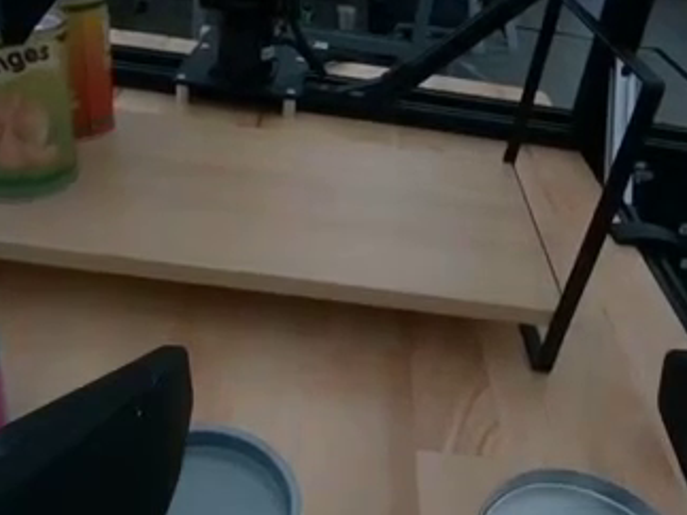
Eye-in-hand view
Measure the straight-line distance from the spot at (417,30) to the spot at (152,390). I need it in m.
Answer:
2.69 metres.
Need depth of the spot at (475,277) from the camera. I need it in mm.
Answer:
404 millimetres.
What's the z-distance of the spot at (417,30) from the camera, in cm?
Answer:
262 centimetres.
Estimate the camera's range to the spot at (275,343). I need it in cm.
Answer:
40 centimetres.
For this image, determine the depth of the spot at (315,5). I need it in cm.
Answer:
305 centimetres.
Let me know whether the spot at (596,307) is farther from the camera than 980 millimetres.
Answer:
No.
